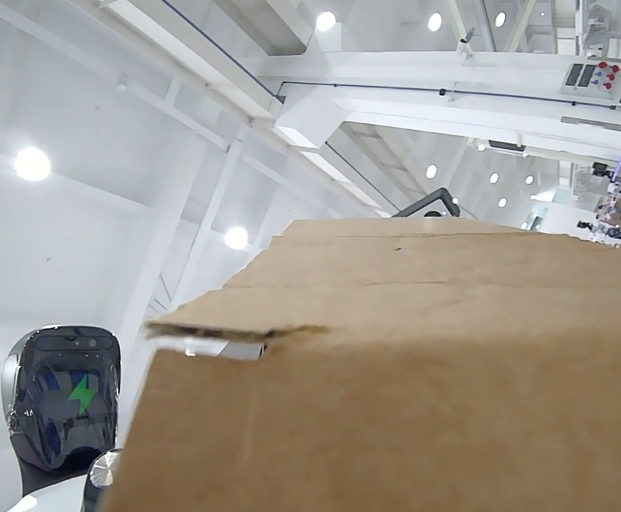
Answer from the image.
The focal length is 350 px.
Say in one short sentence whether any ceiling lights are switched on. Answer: Yes, several ceiling lights are on.
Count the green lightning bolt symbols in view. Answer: One
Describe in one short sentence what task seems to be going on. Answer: A robot seems to be handling a cardboard box.
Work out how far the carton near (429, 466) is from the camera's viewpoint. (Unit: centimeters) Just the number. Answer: 4
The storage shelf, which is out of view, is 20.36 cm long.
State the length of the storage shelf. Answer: 20.36 cm
